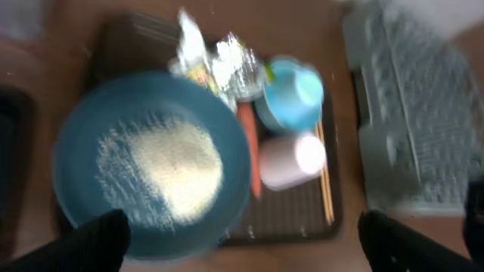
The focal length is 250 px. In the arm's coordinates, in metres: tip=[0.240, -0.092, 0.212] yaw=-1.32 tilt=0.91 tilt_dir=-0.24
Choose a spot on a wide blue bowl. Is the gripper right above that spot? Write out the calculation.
Wide blue bowl: pixel (162, 94)
Going straight down, the gripper lands at: (141, 216)
Offset right in the image ≈ 0.004 m
Offset up in the image ≈ 0.146 m
Image right, in the arm's axes = (cos(yaw), sin(yaw)) = (cos(-1.32), sin(-1.32)) = (0.248, -0.969)
Image up, in the arm's axes = (-sin(yaw), cos(yaw)) = (0.969, 0.248)
Move = offset right × image right + offset up × image up = 0.004 × (0.248, -0.969) + 0.146 × (0.969, 0.248) = (0.142, 0.032) m
New position = tip + move = (0.240, -0.092) + (0.142, 0.032) = (0.382, -0.060) m
Distance to move = √(0.142² + 0.032²) = 0.146 m
Lined up (within 0.02 m)? 0.146 ≥ 0.02, so no
